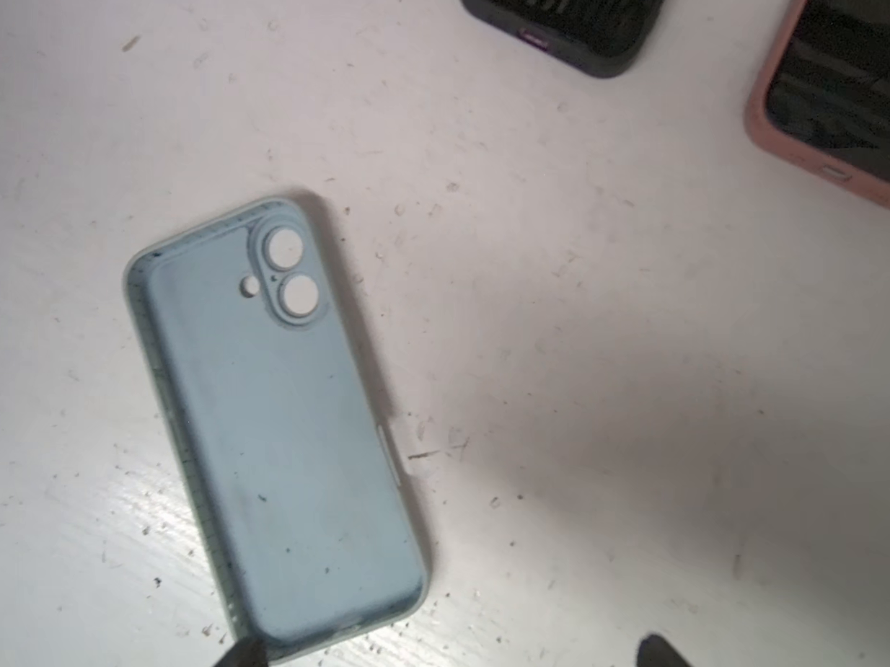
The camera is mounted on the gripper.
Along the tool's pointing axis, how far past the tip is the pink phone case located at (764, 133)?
13.1 centimeters from the fingertips.
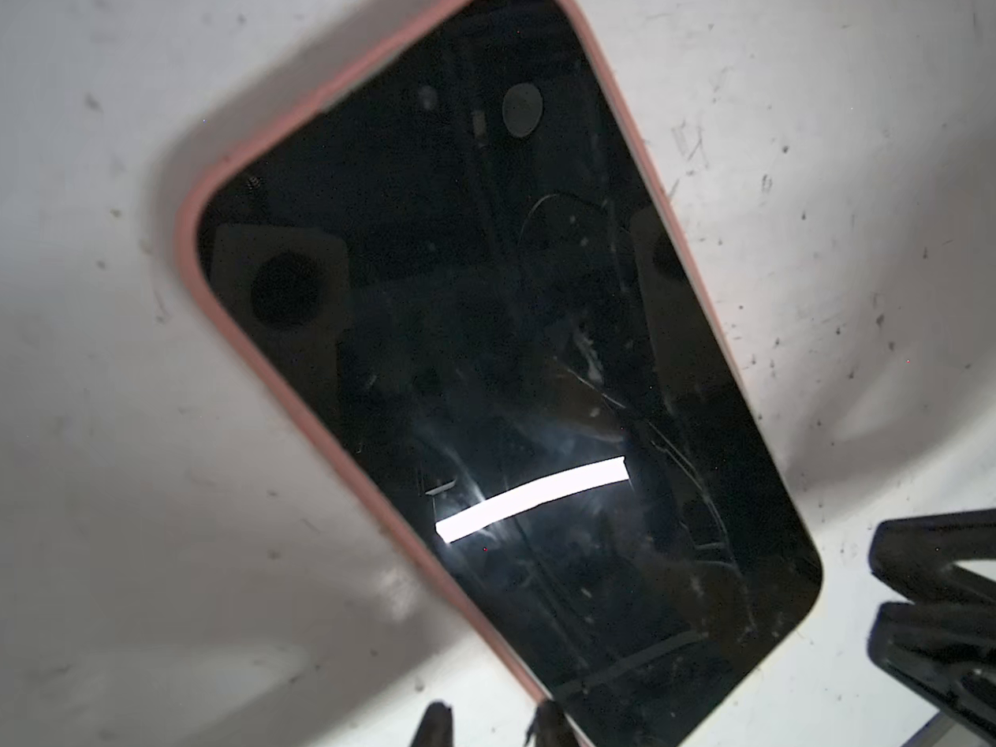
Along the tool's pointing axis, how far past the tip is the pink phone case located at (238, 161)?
2.7 centimeters from the fingertips.
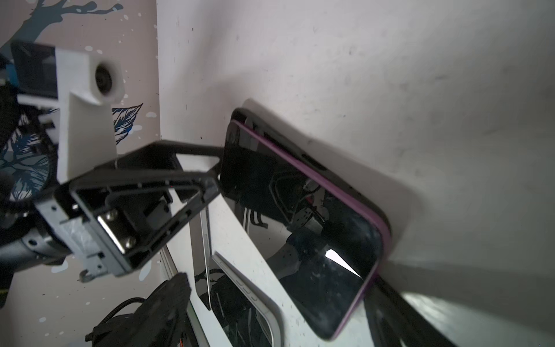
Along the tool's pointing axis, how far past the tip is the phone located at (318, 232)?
1.8 centimeters from the fingertips.
